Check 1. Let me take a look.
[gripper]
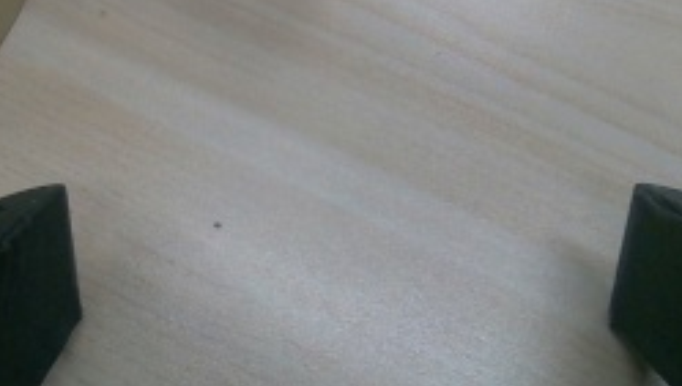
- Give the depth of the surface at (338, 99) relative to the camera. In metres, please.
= 0.120
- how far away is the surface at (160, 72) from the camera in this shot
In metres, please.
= 0.121
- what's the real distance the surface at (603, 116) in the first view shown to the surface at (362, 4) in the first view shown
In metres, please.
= 0.055
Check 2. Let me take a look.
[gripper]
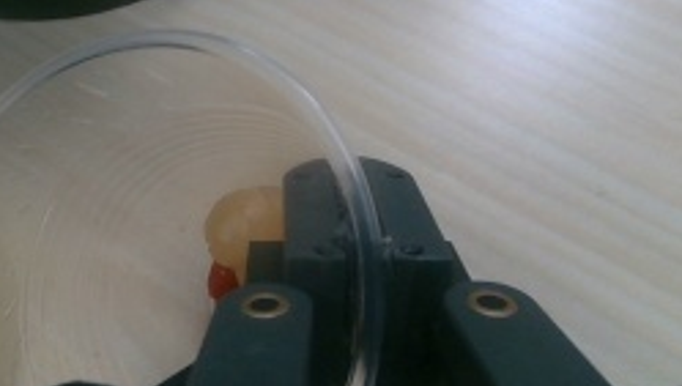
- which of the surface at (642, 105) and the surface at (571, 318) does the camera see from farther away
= surface at (642, 105)
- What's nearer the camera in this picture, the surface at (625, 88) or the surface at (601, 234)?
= surface at (601, 234)
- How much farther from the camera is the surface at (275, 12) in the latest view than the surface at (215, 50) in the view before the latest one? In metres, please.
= 0.114
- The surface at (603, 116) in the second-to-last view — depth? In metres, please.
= 0.123
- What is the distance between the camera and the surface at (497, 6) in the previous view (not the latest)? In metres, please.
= 0.132
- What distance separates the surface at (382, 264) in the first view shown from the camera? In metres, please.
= 0.108
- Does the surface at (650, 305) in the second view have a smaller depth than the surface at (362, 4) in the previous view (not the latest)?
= No.
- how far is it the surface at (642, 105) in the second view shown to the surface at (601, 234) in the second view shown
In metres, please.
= 0.060
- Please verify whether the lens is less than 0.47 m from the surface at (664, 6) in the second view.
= Yes.
